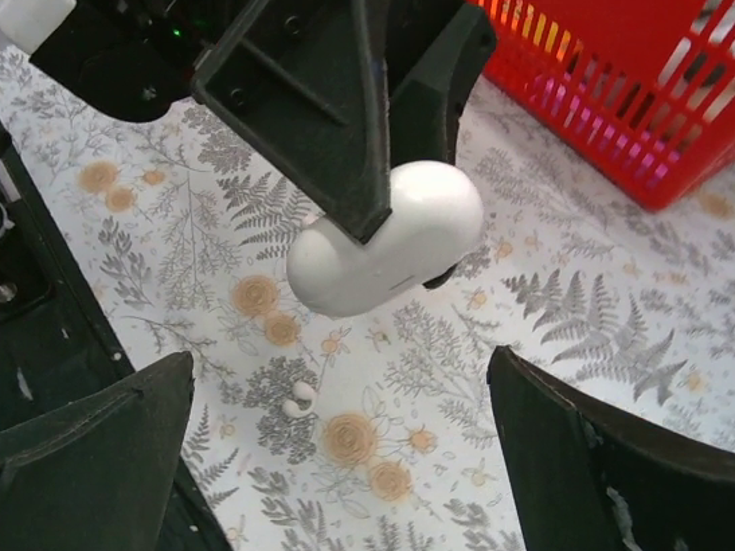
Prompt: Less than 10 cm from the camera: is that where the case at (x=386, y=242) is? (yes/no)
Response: no

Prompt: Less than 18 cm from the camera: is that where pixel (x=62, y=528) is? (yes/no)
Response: yes

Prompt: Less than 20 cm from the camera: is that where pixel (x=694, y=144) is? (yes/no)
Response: no

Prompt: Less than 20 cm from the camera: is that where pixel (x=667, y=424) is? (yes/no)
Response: no

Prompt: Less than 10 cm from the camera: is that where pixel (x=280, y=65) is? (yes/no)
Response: no

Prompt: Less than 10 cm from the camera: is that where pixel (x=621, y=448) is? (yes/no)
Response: yes

